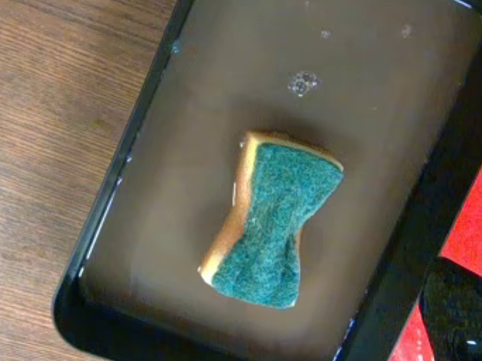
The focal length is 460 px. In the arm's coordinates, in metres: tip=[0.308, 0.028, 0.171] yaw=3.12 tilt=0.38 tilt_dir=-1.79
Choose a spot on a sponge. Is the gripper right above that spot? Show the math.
Sponge: at (288, 171)
Where the gripper would land: (173, 156)
Gap right in the picture ~ 0.061 m
Gap up in the picture ~ -0.004 m
Picture right, in the arm's axes = (cos(yaw), sin(yaw)) = (cos(3.12), sin(3.12)) = (-1.000, 0.022)
Picture up, in the arm's axes = (-sin(yaw), cos(yaw)) = (-0.022, -1.000)
Move = gap right * picture right + gap up * picture up = 0.061 * (-1.000, 0.022) + (-0.004) * (-0.022, -1.000) = (-0.061, 0.005) m
New position = tip + move = (0.308, 0.028) + (-0.061, 0.005) = (0.247, 0.033) m
Length of the move = sqrt((-0.061)**2 + 0.005**2) = 0.061 m
Lined up (within 0.02 m)? 0.061 >= 0.02, so no
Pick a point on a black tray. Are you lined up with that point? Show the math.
Black tray: at (106, 333)
Where the gripper would land: (173, 156)
Gap right in the picture ~ -0.039 m
Gap up in the picture ~ -0.100 m
Picture right, in the arm's axes = (cos(yaw), sin(yaw)) = (cos(3.12), sin(3.12)) = (-1.000, 0.022)
Picture up, in the arm's axes = (-sin(yaw), cos(yaw)) = (-0.022, -1.000)
Move = gap right * picture right + gap up * picture up = -0.039 * (-1.000, 0.022) + (-0.100) * (-0.022, -1.000) = (0.041, 0.099) m
New position = tip + move = (0.308, 0.028) + (0.041, 0.099) = (0.349, 0.127) m
Length of the move = sqrt(0.041**2 + 0.099**2) = 0.107 m
Lined up (within 0.02 m)? 0.107 >= 0.02, so no
